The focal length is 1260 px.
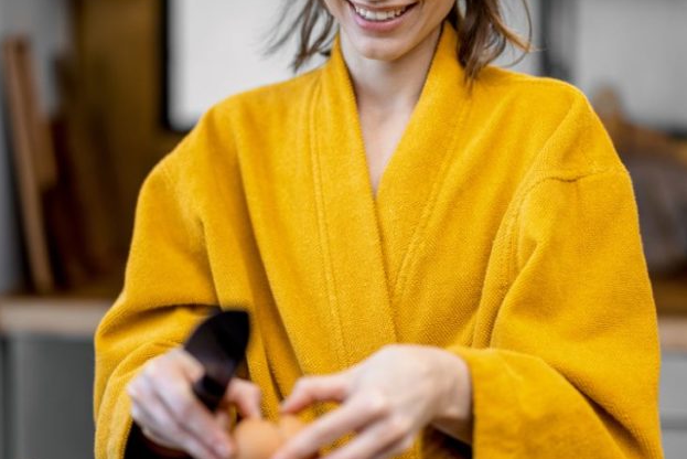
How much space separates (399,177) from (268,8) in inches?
61.9

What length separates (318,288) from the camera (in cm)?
126

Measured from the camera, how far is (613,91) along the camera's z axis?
8.79 ft

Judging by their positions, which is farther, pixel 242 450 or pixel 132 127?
pixel 132 127

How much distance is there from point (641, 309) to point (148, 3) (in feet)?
6.14

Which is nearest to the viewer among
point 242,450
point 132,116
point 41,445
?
point 242,450

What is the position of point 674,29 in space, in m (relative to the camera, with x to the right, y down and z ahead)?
(0.70, -0.42, 2.68)

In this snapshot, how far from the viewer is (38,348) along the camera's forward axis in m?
2.33

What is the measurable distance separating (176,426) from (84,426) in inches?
57.8

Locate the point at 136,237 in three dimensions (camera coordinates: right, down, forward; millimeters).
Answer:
(-216, 9, 1311)

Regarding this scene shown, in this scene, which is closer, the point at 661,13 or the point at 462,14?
the point at 462,14

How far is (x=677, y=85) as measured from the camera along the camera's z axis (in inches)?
106

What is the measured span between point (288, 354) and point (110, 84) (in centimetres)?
167

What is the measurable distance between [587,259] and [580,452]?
0.19 meters

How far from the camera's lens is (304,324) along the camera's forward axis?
126cm

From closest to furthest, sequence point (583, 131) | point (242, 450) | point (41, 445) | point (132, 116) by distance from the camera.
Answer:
point (242, 450)
point (583, 131)
point (41, 445)
point (132, 116)

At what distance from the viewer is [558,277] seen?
3.76 feet

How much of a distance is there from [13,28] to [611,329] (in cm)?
161

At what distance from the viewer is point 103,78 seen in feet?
9.22

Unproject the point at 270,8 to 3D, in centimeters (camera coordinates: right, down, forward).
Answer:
(-16, -48, 275)

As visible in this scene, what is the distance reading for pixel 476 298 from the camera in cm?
123

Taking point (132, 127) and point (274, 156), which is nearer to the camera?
point (274, 156)

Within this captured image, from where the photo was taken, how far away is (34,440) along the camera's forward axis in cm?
233
